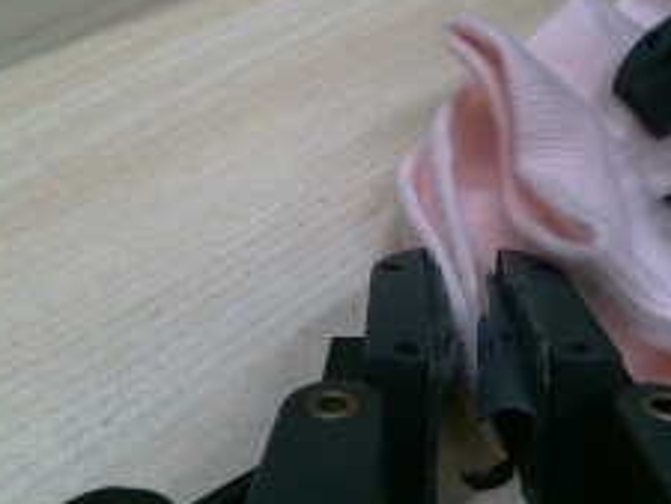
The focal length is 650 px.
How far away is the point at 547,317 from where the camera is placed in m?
0.076

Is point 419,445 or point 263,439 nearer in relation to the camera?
point 419,445

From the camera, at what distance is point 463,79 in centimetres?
15.1

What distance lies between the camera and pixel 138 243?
0.122 metres

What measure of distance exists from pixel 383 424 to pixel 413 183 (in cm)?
5.7

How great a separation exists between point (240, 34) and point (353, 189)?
2.01 inches

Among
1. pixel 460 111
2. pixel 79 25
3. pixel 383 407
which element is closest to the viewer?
pixel 383 407

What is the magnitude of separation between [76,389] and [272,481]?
0.062 metres

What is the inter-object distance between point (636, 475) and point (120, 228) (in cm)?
9.8

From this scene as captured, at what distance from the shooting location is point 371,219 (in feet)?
0.420

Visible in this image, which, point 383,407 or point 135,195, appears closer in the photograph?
point 383,407

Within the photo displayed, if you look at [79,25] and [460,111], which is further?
[79,25]

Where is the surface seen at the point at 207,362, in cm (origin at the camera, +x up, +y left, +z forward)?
(-1.8, 2.1, 11.0)

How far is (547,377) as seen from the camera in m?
0.068

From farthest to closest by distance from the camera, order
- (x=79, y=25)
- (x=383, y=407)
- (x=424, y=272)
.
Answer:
(x=79, y=25) > (x=424, y=272) > (x=383, y=407)

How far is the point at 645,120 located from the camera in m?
0.124

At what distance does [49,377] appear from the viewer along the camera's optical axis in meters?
0.107

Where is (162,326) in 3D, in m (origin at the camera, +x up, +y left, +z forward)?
(-0.013, 0.029, 0.113)

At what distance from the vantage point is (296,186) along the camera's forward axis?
0.131 m

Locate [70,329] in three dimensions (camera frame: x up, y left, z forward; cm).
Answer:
(-1.3, 4.3, 11.2)

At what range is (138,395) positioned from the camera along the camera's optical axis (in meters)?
0.106

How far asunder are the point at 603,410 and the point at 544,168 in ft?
0.157

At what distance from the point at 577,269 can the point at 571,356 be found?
0.032 meters
